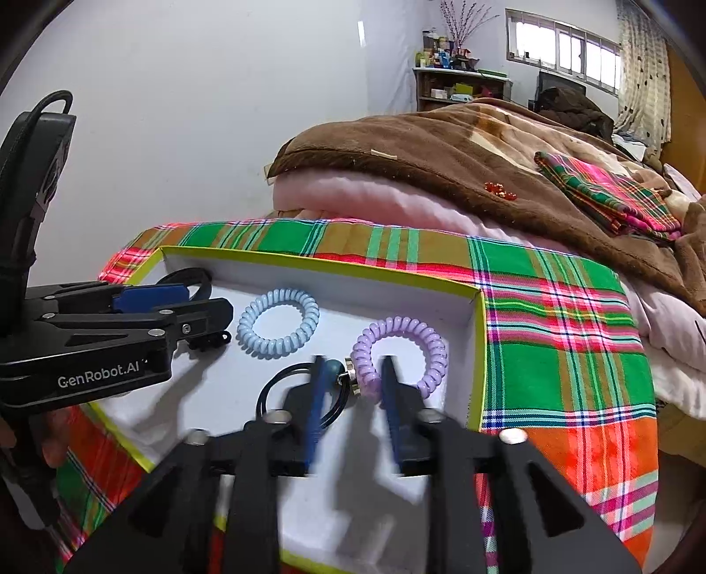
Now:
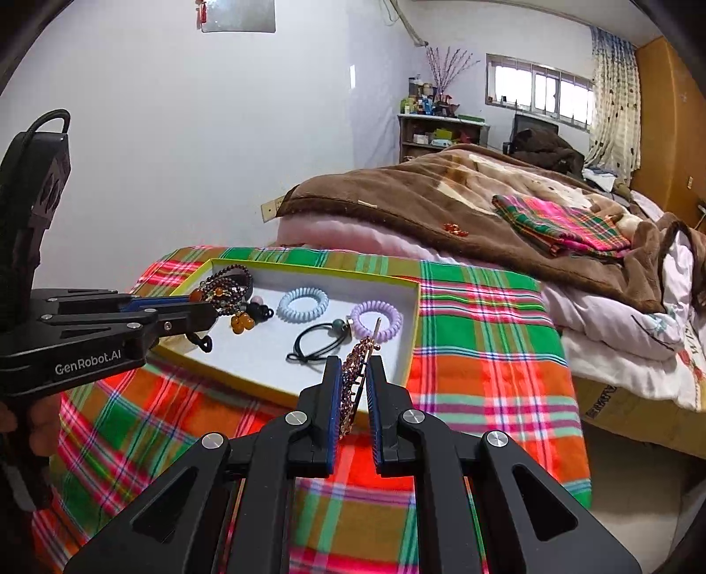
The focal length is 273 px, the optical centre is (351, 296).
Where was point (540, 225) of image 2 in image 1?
[597, 193]
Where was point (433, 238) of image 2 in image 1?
[476, 201]
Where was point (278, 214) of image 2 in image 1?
[271, 175]
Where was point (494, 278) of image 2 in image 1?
[572, 270]
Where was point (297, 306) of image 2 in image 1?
[267, 325]
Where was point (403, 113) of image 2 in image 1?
[418, 66]
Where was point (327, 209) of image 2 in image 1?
[331, 163]
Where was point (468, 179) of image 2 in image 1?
[503, 132]
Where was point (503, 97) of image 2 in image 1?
[526, 54]
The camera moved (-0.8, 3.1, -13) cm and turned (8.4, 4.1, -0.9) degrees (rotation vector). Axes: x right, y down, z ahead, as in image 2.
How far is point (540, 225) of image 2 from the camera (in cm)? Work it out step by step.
Same point in image 1: (597, 193)
Lens distortion: too large to triangulate
Estimated depth ~ 49.2 cm
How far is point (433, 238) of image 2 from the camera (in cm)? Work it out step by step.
Same point in image 1: (476, 201)
Lens distortion: too large to triangulate
Estimated depth ~ 46.2 cm
